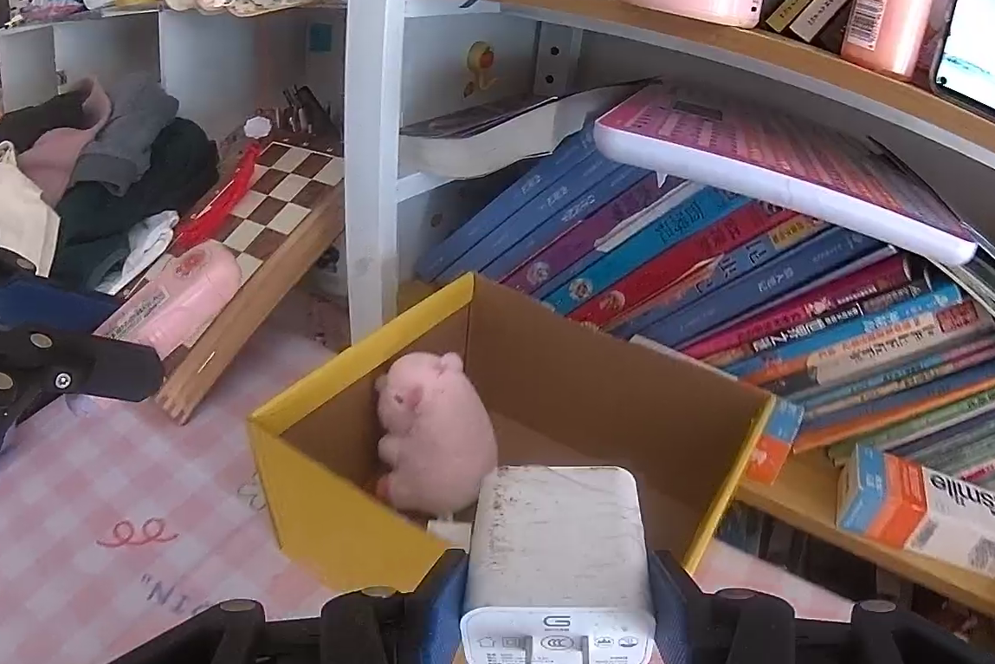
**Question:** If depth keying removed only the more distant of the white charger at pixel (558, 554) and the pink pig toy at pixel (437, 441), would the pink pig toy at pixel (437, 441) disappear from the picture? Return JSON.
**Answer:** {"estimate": "yes"}

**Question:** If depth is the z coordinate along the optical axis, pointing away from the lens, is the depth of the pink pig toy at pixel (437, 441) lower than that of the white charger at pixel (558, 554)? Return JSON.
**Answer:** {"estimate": "no"}

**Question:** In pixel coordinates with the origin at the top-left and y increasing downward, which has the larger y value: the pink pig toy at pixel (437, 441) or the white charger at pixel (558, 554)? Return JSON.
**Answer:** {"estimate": "the white charger"}

